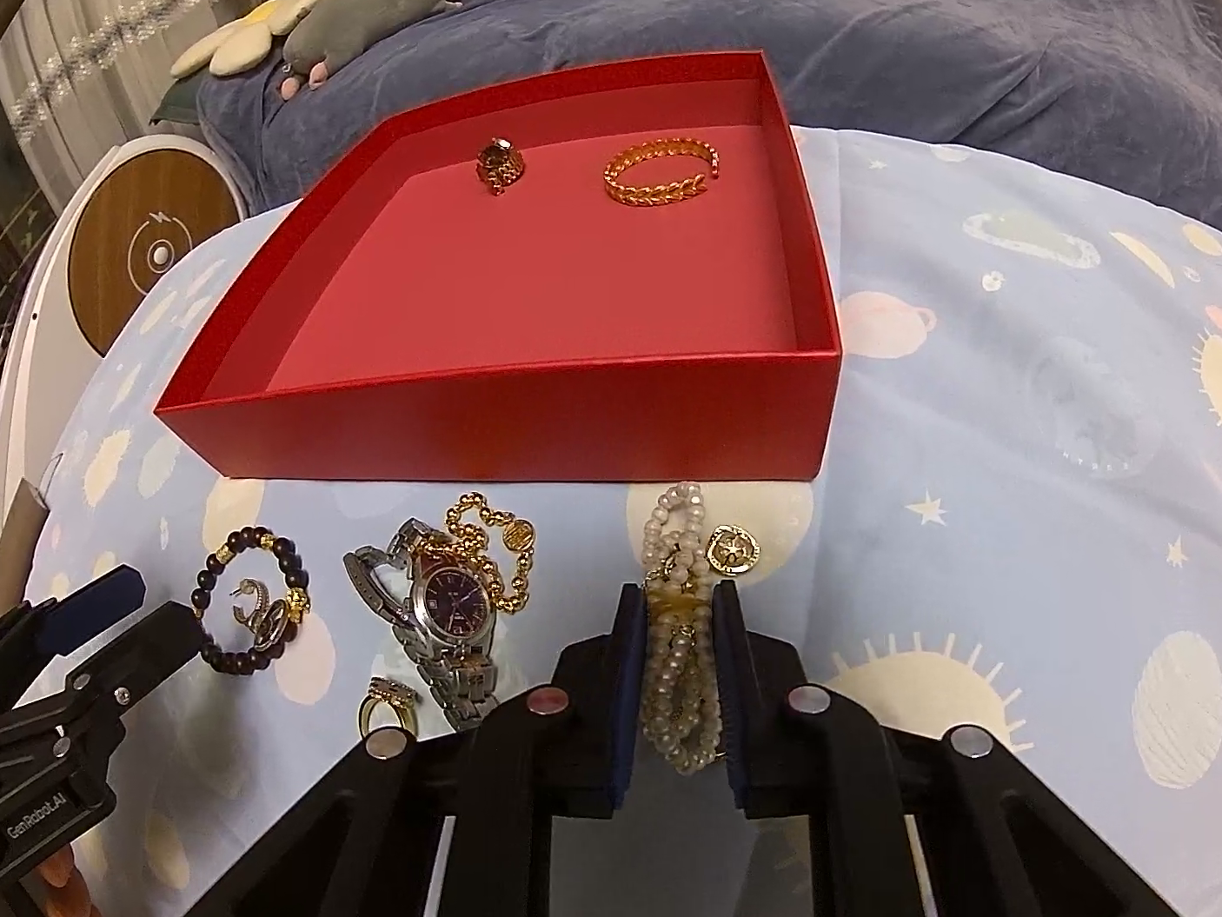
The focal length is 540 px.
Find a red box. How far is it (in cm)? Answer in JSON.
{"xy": [417, 324], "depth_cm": 20.4}
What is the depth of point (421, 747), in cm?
6.7
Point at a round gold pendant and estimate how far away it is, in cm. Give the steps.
Location: (731, 548)
Opposite edges: (710, 536), (754, 566)
Size in pixels = √((754 − 710)² + (566 − 536)²) = 53 px
Real size ≈ 1.4 cm
Depth = focal length × real size / size in pixels = 540 × 1.4 / 53 = 14.3 cm
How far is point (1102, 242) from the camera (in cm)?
18.7
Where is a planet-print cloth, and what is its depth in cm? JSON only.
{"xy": [1084, 524], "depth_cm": 12.4}
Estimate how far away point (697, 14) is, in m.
0.53
